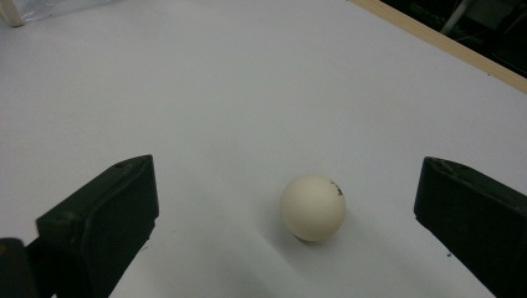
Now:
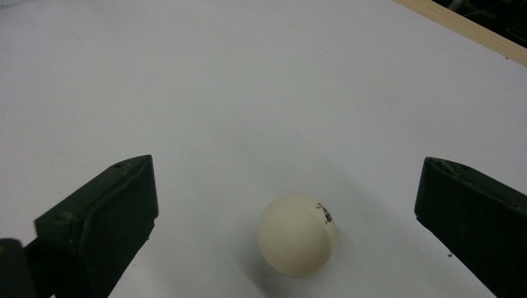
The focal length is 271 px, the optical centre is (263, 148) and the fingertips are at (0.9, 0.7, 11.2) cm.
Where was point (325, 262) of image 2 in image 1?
[336, 230]
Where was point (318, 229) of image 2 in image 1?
[333, 198]
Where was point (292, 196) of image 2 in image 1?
[310, 174]
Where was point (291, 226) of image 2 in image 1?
[310, 196]
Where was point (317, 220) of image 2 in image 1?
[332, 192]
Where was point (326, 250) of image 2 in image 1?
[339, 217]
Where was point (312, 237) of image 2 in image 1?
[329, 205]
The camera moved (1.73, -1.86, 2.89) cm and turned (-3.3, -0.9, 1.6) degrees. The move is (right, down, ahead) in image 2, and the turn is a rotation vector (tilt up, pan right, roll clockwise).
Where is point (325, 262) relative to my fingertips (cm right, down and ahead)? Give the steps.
In image 1: (336, 230)
Lens distortion: small
With the camera's turn undone = (336, 230) rotated by (3.3, 0.9, -1.6) degrees = (341, 211)
Disparity in y = 211 - 262 = -51 px
Pixels from centre = 211 - 148 = 63 px
Depth = (focal length * move down - pixels from centre * move ahead) / disparity = (271 * (-1.86) - 63 * 2.89) / (-51) = (-504.06 - 182.07) / (-51) = -686.13 / (-51) = 13.5 cm
Right of the camera = (x - centre x) * depth / focal length = (325 - 263) * 13.5 / 271 = 3.1 cm
Down from the camera = (y - centre y) * depth / focal length = (262 - 148) * 13.5 / 271 = 5.7 cm
Offset = (right, down, depth) - fingertips = (3.1, 5.7, 13.5) - (0.9, 0.7, 11.2) = (2.2, 5.0, 2.3) cm
Between the fingers? no
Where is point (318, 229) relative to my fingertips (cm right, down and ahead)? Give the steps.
In image 1: (333, 198)
Lens distortion: small
With the camera's turn undone = (333, 198) rotated by (3.3, 0.9, -1.6) degrees = (338, 180)
Disparity in y = 180 - 229 = -49 px
Pixels from centre = 180 - 148 = 32 px
Depth = (focal length * move down - pixels from centre * move ahead) / disparity = (271 * (-1.86) - 32 * 2.89) / (-49) = (-504.06 - 92.48) / (-49) = -596.54 / (-49) = 12.2 cm
Right of the camera = (x - centre x) * depth / focal length = (318 - 263) * 12.2 / 271 = 2.5 cm
Down from the camera = (y - centre y) * depth / focal length = (229 - 148) * 12.2 / 271 = 3.6 cm
Offset = (right, down, depth) - fingertips = (2.5, 3.6, 12.2) - (0.9, 0.7, 11.2) = (1.6, 2.9, 1.0) cm
Between the fingers? no
